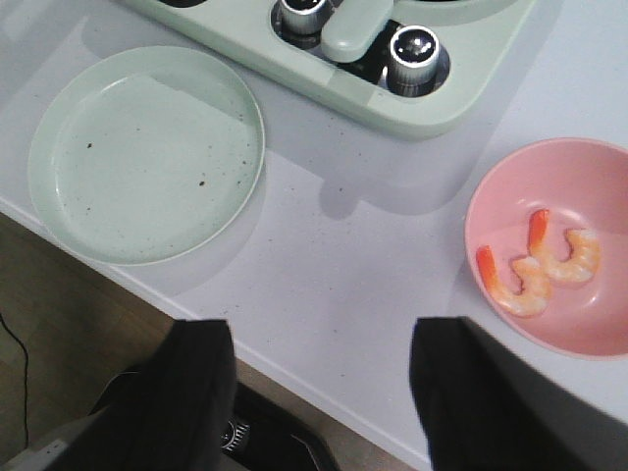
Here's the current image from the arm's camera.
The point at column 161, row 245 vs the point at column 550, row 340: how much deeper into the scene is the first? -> 67mm
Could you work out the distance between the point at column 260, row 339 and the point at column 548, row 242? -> 210mm
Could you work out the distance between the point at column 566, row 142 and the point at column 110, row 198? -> 326mm
